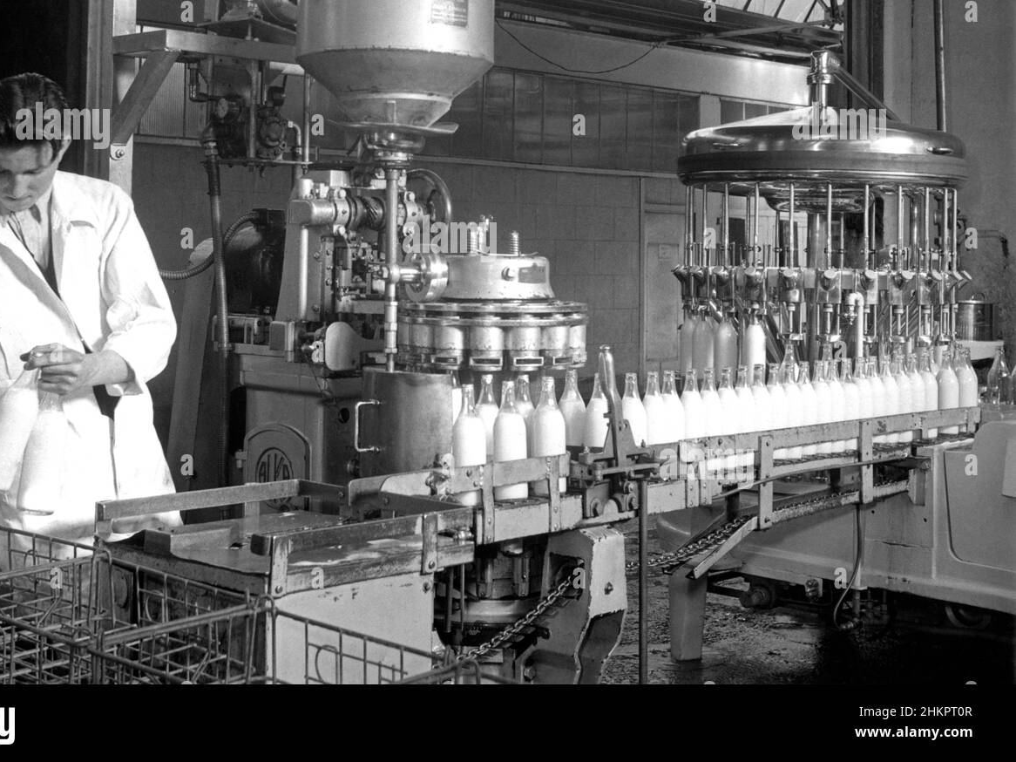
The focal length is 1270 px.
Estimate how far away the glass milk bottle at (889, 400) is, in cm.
412.9
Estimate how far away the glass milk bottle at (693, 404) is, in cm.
337.7
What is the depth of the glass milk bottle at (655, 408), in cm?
323.6
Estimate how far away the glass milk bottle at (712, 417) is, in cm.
343.2
